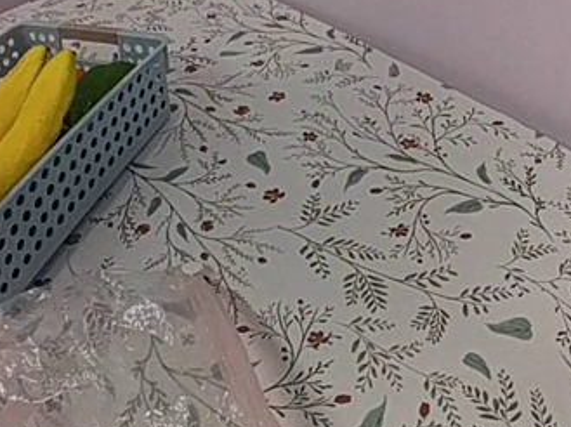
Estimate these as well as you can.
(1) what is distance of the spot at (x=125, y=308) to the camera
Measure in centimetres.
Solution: 41.5 centimetres
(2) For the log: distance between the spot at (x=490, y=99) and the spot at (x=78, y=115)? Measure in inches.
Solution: 15.6 inches
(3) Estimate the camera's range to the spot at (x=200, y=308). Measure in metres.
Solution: 0.411 metres
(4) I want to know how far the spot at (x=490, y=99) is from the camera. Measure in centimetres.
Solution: 56.9 centimetres
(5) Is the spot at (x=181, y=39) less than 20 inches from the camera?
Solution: no
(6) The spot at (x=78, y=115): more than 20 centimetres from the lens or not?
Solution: yes
